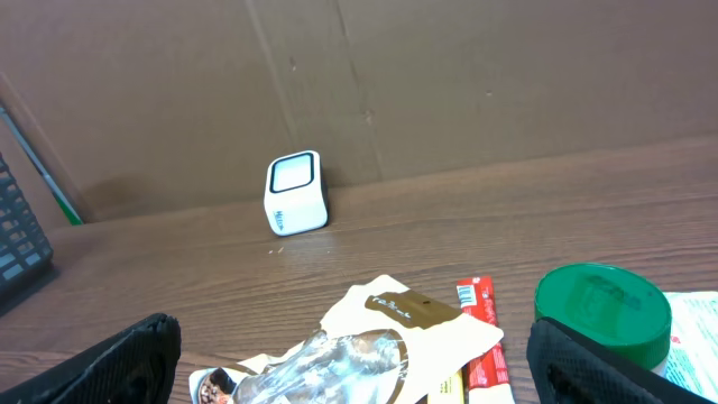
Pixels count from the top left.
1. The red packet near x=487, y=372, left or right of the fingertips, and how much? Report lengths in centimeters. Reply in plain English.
My estimate is 9.4 cm to the right.
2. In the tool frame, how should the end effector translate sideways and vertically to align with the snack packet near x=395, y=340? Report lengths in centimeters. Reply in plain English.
Shift 3.0 cm to the right and 14.8 cm down.
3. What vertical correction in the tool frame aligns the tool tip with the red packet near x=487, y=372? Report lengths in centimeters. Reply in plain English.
About 14.9 cm down.
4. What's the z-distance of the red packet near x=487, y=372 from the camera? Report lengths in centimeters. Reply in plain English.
Maybe 26.0 cm.
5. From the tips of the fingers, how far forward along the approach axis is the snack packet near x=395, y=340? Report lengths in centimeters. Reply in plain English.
Estimated 14.3 cm.
